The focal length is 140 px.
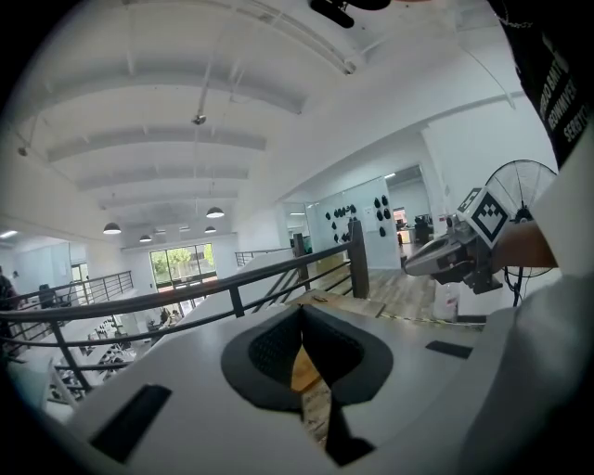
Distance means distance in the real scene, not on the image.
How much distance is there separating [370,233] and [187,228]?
699.3 cm

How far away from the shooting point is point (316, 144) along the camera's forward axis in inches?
84.96

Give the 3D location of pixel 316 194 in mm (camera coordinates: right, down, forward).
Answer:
(647, -1450, 4731)

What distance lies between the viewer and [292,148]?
263.3 centimetres

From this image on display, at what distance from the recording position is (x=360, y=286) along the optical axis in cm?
183.4

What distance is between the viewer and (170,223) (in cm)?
462.7

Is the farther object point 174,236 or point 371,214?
point 174,236

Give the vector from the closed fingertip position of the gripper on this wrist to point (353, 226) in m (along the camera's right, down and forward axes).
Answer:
(0.756, -0.182, 1.768)

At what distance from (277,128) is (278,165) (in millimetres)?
981

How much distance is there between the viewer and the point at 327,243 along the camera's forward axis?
15.975 ft

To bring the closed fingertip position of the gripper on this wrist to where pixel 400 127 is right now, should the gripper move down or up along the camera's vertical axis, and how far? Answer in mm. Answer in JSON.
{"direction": "up", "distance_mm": 1287}

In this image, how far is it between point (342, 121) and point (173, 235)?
6.988 meters

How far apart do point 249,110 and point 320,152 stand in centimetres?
177.4

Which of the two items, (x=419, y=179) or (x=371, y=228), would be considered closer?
(x=371, y=228)

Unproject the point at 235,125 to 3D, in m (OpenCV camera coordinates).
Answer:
(-1.414, -2.486, 2.519)

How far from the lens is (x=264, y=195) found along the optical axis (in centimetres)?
378.3

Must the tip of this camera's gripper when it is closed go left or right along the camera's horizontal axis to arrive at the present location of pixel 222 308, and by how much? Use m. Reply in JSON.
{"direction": "left", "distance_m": 1.291}

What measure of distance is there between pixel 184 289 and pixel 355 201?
4174 mm

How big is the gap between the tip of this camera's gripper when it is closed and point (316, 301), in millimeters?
937

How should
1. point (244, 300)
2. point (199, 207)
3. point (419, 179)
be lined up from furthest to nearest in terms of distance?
point (199, 207) → point (419, 179) → point (244, 300)

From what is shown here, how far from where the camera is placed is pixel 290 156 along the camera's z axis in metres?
2.710

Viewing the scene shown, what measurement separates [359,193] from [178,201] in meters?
6.631

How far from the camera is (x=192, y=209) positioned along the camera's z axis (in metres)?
5.229

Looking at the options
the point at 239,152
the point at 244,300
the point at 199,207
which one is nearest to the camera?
the point at 244,300

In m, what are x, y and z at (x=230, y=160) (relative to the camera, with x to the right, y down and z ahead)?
(-2.021, -2.279, 3.666)

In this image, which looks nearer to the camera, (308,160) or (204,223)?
(308,160)

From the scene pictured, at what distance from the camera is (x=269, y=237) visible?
4289 millimetres
